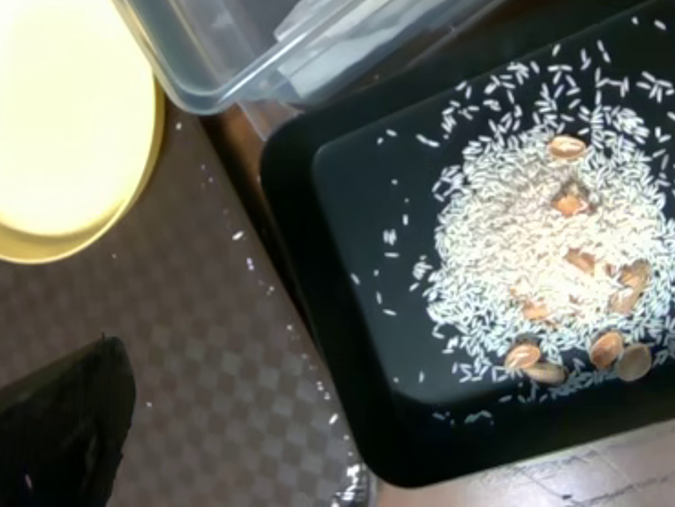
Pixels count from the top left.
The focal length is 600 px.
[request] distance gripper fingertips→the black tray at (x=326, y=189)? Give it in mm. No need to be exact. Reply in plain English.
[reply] 240 mm in a straight line.
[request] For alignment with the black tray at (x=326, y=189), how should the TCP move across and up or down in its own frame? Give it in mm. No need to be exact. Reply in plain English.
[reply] You'd move 52 mm to the left and 72 mm down.
